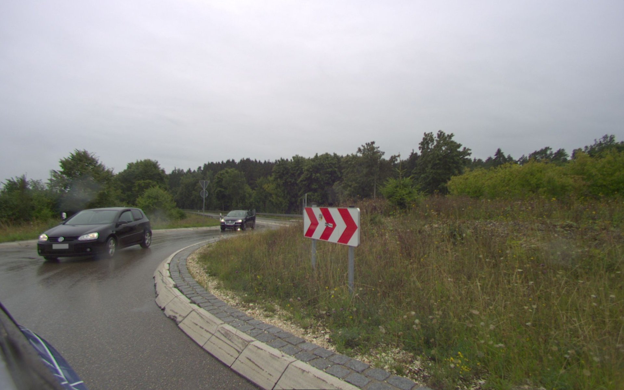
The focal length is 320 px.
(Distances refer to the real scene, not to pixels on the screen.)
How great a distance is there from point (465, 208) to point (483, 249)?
237 centimetres

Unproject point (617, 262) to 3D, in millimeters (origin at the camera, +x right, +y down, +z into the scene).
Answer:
(4341, 937, 4533)

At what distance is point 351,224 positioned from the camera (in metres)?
4.44

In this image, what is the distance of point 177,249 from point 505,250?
32.6 ft

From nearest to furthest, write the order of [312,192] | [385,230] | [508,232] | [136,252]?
[385,230]
[508,232]
[136,252]
[312,192]

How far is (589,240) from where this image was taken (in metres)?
4.88

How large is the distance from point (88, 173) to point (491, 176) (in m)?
23.7

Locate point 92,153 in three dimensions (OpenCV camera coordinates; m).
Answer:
(-15.44, -2.86, 23.35)

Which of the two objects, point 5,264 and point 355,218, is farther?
point 5,264

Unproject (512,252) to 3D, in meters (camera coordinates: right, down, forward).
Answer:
(3.28, 0.91, 5.18)

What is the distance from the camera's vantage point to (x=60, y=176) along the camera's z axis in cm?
2152

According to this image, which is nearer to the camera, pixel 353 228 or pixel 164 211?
pixel 353 228

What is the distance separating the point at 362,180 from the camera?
52.2 metres

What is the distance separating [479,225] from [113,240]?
31.9 feet

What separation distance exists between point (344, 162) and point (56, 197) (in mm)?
37313

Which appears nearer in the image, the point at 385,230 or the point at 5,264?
the point at 385,230

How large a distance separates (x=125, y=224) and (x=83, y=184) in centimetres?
1502

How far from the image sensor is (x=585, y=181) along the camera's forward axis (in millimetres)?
9002

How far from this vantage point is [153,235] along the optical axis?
1246 cm

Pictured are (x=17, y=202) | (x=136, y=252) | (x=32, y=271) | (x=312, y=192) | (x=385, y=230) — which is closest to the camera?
(x=385, y=230)

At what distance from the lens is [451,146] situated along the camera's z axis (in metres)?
38.4

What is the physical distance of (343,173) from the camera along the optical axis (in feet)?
202

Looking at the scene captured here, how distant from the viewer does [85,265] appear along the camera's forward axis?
8.16 meters
